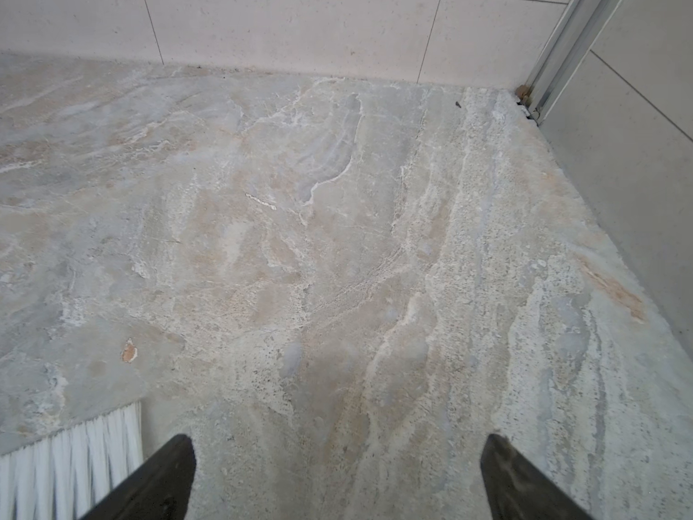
the spot at 365,214 camera depth (centimetres): 24.1
the spot at 48,355 distance from viewpoint (centimetres): 15.1
measured depth of the spot at 211,146 (centimetres): 26.7
the spot at 520,130 compared to the spot at 618,490, nearer: spot at 618,490
sensor-to-spot at 336,481 distance (centimetres): 13.8
viewer distance to the spot at 226,236 (centimetres): 21.2
